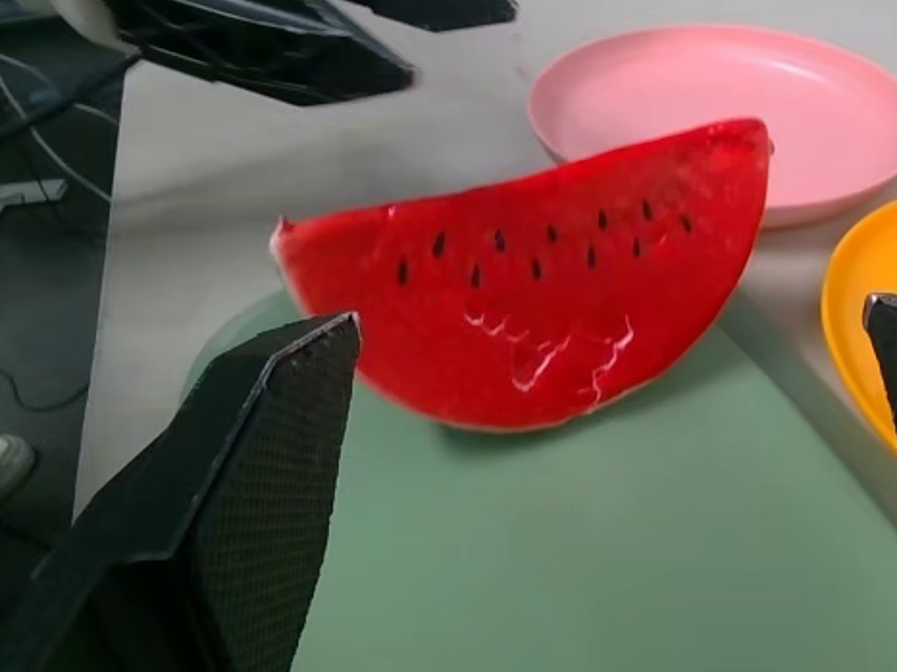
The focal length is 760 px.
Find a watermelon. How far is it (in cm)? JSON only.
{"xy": [524, 301], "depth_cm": 23.8}
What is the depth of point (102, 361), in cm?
28.3
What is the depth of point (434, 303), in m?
0.228
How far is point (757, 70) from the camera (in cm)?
44.9
